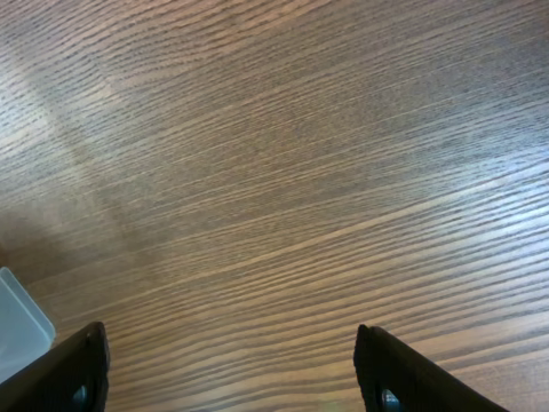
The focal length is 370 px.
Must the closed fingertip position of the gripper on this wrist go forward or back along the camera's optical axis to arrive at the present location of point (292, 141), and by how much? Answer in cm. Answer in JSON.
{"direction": "forward", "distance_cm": 11.2}

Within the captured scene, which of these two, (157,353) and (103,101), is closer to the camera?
(103,101)

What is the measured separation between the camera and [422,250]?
236 mm

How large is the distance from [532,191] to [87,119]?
0.832 ft

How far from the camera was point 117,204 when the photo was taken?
22.0cm

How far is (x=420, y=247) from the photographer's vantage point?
0.773ft

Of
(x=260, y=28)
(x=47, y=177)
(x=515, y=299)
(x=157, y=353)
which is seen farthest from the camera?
(x=157, y=353)

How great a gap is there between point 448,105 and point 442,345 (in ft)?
0.546

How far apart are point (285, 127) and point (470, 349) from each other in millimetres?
206

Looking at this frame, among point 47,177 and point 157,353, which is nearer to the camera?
point 47,177

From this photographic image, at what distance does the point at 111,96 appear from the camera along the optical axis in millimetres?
194

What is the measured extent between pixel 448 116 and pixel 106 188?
0.196m

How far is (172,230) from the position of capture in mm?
229

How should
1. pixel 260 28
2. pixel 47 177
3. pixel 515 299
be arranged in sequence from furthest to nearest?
pixel 515 299 > pixel 47 177 > pixel 260 28

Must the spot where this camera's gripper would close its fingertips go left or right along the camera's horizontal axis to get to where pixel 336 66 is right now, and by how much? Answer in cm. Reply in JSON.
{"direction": "right", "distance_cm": 4.0}

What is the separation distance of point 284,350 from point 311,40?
206 millimetres

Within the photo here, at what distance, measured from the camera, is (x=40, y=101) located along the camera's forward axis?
194 mm

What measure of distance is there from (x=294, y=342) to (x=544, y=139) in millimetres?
195

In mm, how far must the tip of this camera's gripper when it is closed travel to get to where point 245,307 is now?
164

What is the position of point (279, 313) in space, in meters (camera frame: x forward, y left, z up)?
(0.257, -0.003, -0.073)

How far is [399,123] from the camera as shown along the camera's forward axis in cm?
20.3

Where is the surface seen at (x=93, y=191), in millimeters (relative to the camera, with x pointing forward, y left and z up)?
(217, 111, 9)

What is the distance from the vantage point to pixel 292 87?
19.4 centimetres

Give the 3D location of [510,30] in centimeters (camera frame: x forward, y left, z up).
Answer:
(18.6, -11.2, 8.4)

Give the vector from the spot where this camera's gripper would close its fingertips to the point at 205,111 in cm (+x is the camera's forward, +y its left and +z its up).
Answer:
(10.4, 2.9, 8.6)

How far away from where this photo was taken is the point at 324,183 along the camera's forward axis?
21.7 cm

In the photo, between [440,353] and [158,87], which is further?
[440,353]
